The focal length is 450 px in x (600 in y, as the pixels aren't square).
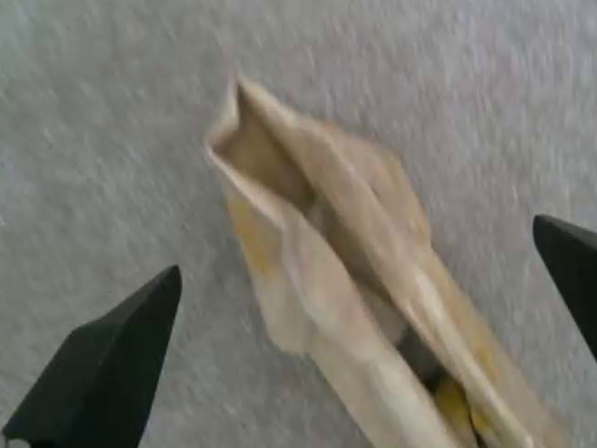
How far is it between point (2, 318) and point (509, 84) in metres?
0.220

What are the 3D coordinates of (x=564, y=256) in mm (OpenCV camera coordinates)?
(68, 6, 110)

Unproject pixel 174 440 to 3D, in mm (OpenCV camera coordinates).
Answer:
(-47, 61, 177)

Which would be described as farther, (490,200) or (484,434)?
(490,200)

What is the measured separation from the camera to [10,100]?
17.6 centimetres

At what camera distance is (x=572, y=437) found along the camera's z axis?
19.2 centimetres

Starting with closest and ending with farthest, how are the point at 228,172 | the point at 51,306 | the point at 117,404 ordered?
1. the point at 117,404
2. the point at 228,172
3. the point at 51,306

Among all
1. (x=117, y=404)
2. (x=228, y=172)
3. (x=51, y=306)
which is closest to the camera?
(x=117, y=404)

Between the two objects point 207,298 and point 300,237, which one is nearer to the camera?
point 300,237

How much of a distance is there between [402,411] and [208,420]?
80 millimetres

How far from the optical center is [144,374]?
106mm

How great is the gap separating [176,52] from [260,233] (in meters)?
0.080

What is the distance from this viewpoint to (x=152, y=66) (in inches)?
7.16

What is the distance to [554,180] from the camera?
0.197m

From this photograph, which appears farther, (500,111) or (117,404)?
(500,111)

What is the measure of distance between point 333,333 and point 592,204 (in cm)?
14.5

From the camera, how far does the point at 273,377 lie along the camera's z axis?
18.1 cm

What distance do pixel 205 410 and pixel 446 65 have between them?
149 millimetres

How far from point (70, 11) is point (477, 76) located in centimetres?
17.4

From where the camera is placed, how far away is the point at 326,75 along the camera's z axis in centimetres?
18.9

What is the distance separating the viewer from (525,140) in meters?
0.197

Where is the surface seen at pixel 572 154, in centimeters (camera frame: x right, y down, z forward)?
(12.8, -2.4, 19.9)

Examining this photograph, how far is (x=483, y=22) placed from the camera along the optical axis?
7.77 inches
